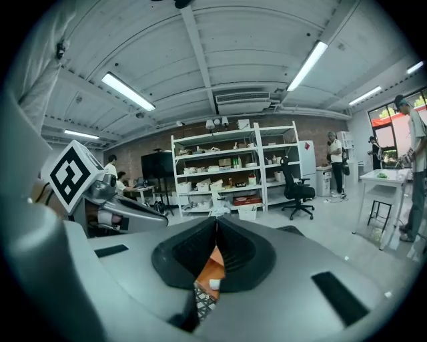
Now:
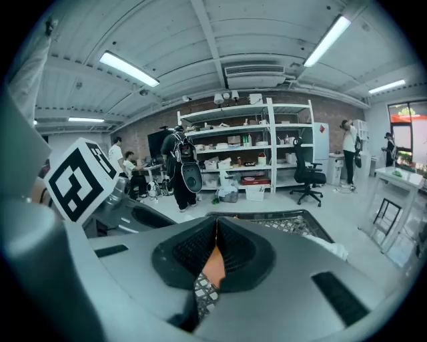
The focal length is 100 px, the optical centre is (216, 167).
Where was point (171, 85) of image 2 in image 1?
[166, 109]
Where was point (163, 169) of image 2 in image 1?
[155, 191]
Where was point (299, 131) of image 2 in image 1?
[286, 150]
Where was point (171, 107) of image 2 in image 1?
[165, 130]
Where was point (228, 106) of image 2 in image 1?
[219, 131]
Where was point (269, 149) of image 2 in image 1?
[259, 170]
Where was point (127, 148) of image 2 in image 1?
[120, 168]
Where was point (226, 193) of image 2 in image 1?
[219, 215]
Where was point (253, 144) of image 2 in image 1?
[243, 166]
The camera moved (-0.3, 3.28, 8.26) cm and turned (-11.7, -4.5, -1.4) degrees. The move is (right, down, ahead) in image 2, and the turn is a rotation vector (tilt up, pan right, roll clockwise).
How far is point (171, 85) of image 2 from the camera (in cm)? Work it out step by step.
Match in image 1: (166, 109)
Lens distortion: too large to triangulate
Estimated depth ≈ 207.4 cm
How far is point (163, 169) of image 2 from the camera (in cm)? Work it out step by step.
Match in image 1: (155, 191)
Lens distortion: too large to triangulate
Estimated depth ≈ 302.5 cm
